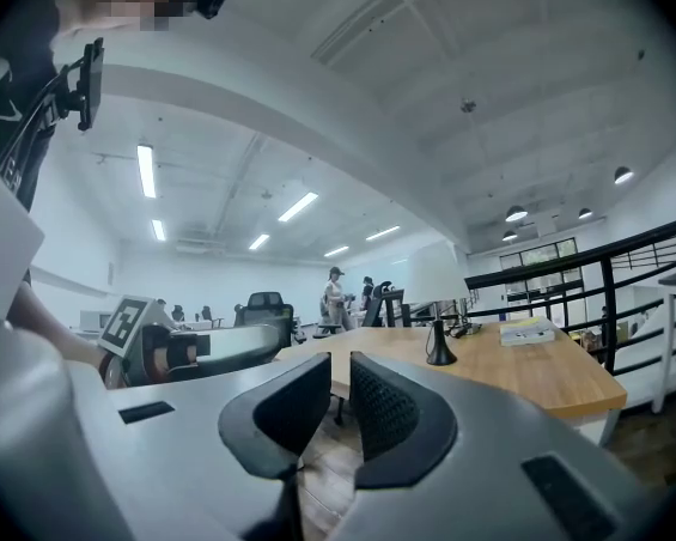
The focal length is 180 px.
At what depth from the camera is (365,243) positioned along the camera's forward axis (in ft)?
22.317

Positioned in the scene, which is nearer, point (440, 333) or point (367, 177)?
point (440, 333)

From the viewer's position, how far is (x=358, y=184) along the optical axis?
4.120 meters

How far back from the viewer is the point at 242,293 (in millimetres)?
5826

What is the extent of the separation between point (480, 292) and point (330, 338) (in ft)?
25.242

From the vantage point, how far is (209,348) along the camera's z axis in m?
0.135

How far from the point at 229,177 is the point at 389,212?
14.933ft

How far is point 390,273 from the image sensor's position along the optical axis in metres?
6.137

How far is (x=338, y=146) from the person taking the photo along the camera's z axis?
1277 millimetres

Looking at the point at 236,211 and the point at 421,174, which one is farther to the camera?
the point at 236,211

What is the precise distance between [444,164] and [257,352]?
4.567 m

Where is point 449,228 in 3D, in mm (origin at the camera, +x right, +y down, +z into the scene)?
(2415, -913, 3507)

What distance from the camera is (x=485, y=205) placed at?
4.662 m

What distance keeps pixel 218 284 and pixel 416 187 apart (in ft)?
20.360

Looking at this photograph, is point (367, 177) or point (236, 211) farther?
point (236, 211)

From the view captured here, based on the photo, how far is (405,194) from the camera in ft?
6.875

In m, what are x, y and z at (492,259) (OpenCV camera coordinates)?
(5.924, -0.402, 5.706)
